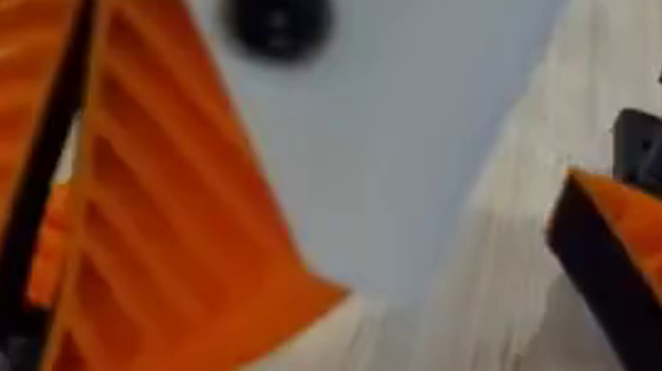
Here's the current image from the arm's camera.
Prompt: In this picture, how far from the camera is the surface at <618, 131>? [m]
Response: 0.586 m.

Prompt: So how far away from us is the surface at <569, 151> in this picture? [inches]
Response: 22.7 in.

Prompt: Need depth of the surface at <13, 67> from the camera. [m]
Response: 0.113 m.

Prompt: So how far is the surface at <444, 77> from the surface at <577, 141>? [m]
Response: 0.502 m.

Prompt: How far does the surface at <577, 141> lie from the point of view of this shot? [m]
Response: 0.588 m.

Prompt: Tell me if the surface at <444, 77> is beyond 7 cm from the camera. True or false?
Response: True.

